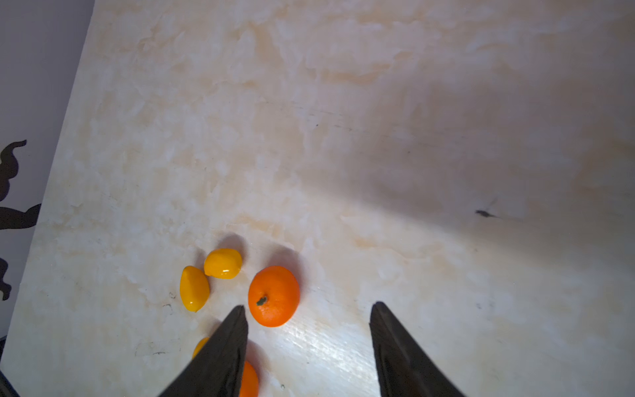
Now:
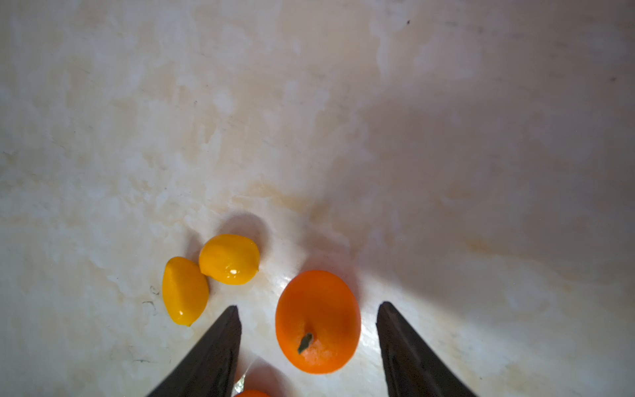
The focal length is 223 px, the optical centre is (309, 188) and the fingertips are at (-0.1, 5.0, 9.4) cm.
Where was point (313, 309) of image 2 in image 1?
[268, 284]
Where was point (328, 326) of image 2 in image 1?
[276, 293]
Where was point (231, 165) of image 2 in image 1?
[225, 205]
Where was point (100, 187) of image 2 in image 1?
[139, 225]
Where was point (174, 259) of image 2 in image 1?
[188, 267]
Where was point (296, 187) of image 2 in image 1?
[263, 216]
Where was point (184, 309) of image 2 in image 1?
[193, 299]
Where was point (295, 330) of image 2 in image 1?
[256, 295]
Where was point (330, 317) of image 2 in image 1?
[278, 288]
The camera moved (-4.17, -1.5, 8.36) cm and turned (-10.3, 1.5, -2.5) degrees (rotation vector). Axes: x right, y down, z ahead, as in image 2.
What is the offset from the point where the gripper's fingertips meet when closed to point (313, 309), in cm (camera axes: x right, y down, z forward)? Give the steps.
In image 1: (268, 284)
Lens distortion: small
Corrected for the turn = (268, 284) rotated by (10.3, -1.5, 2.5) degrees = (261, 238)
Shift in y = 238 - 309 = -71 px
Pixels from centre = 238 - 188 = 50 px
Depth = (focal length * move down - pixels from centre * move ahead) / shift = (223 * (-1.5) - 50 * 8.36) / (-71) = (-334.5 - 418) / (-71) = -752.5 / (-71) = 10.6 cm
Right of the camera ≈ 0.2 cm
Down from the camera ≈ 5.4 cm
From the fingertips = (right, down, depth) - fingertips = (0.2, 5.4, 10.6) - (-0.1, 5.0, 9.4) = (0.3, 0.4, 1.2) cm
Between the fingers? maybe
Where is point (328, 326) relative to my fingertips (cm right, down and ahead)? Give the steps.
In image 1: (276, 293)
Lens distortion: small
Corrected for the turn = (276, 293) rotated by (10.3, -1.5, 2.5) degrees = (269, 246)
Shift in y = 246 - 326 = -80 px
Pixels from centre = 246 - 188 = 58 px
Depth = (focal length * move down - pixels from centre * move ahead) / shift = (223 * (-1.5) - 58 * 8.36) / (-80) = (-334.5 - 484.88) / (-80) = -819.38 / (-80) = 10.2 cm
Right of the camera ≈ 0.9 cm
Down from the camera ≈ 5.9 cm
From the fingertips = (right, down, depth) - fingertips = (0.9, 5.9, 10.2) - (-0.1, 5.0, 9.4) = (1.0, 0.9, 0.8) cm
Between the fingers? maybe
